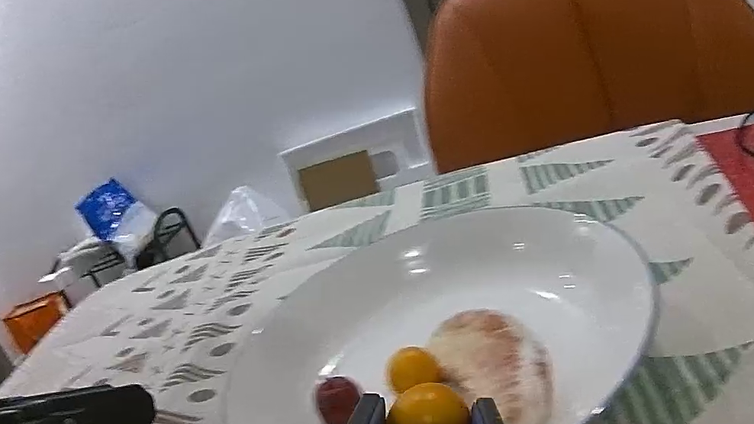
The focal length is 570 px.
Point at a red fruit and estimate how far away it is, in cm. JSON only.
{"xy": [336, 396], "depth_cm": 25.9}
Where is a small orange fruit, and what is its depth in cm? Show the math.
Location: (413, 366)
Edges: (387, 375), (435, 359)
Size in the image = sqrt((435 - 387)^2 + (375 - 359)^2) = 51 px
Actual size ≈ 2.3 cm
Depth = focal length * actual size / size in the image = 570 * 2.3 / 51 = 25.7 cm
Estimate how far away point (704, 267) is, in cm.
26.9
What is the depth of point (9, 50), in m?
1.635
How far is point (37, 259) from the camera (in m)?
2.107
